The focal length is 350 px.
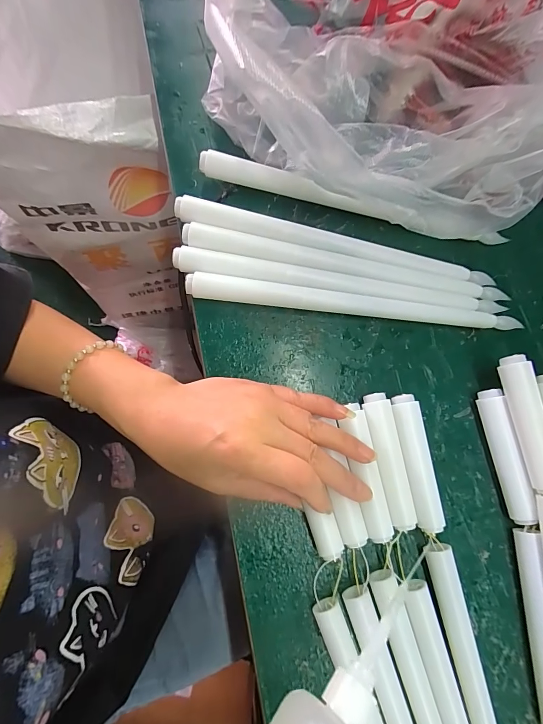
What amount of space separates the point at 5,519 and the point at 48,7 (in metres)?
0.626

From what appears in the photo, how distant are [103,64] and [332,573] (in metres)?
0.721

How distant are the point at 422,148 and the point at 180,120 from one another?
220 millimetres

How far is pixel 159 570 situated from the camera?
38.5 cm

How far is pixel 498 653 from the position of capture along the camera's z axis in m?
0.217

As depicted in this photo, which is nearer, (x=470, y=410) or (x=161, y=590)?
(x=470, y=410)

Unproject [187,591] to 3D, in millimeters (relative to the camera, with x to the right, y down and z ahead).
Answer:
(-95, 261, 394)

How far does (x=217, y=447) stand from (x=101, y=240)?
53.2cm

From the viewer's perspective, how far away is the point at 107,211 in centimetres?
49.3

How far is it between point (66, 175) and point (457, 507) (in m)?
0.523

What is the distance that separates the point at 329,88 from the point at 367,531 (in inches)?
12.22

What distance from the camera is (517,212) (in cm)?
22.4

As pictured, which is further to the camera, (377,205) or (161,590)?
(161,590)

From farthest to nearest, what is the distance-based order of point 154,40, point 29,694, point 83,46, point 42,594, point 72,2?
point 83,46, point 72,2, point 154,40, point 42,594, point 29,694

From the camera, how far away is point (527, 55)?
23.6 centimetres

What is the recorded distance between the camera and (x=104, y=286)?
2.492ft

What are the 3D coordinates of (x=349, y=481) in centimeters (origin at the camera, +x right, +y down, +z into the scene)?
(4.8, 7.3, 21.3)

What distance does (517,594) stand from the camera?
0.226m

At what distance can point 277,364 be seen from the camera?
0.858 ft

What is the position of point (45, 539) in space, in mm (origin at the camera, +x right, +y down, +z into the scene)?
(-162, 127, 249)

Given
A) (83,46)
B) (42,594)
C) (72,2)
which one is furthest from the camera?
(83,46)

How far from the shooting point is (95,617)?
27.8cm

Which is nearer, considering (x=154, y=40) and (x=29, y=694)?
(x=29, y=694)
